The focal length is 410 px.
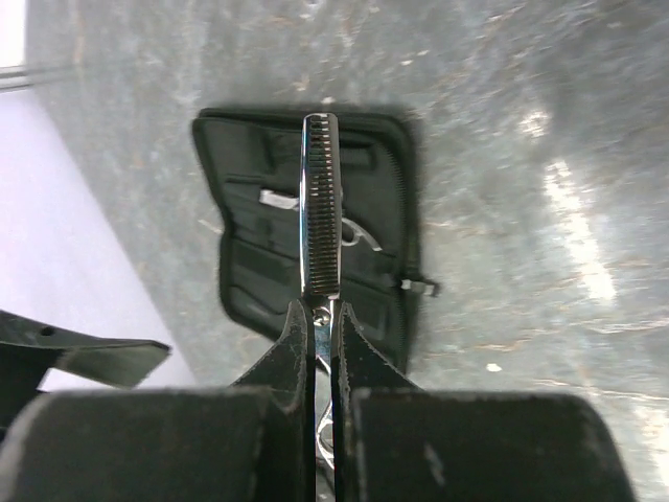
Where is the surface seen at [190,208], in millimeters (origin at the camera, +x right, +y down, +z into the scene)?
(-163, -50, 468)

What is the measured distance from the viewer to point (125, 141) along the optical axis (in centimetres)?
51.5

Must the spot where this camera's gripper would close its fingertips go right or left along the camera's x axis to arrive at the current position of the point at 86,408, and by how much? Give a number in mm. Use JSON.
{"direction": "left", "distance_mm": 18}

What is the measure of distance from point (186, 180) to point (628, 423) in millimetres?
427

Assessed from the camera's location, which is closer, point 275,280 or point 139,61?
point 275,280

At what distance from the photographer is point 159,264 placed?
627mm

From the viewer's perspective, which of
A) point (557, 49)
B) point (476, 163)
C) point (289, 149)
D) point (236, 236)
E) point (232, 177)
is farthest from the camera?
point (236, 236)

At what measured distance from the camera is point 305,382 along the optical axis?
78mm

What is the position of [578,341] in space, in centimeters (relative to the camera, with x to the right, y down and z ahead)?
(13.2, 4.8, 21.7)

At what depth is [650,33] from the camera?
14.8cm

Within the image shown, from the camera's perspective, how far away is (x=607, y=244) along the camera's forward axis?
0.615 ft

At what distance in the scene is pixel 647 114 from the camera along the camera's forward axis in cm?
15.8

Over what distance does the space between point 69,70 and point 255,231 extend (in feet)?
1.300

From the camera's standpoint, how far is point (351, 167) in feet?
0.835

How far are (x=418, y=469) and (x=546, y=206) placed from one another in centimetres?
19.9

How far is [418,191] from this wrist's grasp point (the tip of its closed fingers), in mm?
124

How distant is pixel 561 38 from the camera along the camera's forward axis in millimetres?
166

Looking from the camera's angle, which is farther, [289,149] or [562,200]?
[289,149]

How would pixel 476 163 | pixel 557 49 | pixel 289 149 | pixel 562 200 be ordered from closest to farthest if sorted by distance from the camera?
pixel 557 49
pixel 562 200
pixel 476 163
pixel 289 149

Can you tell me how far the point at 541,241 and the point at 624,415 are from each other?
10.6 cm

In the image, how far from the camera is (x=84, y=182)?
0.721 metres

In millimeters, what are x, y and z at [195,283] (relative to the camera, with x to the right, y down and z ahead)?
(-186, 43, 557)

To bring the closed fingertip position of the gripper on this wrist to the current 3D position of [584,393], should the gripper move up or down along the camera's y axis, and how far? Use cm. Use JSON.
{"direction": "down", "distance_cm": 5.9}

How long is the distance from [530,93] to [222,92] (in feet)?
0.801

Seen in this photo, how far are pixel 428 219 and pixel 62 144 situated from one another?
0.731m

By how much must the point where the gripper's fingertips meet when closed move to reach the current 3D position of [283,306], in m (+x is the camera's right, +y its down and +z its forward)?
(-0.042, 0.029, 0.221)
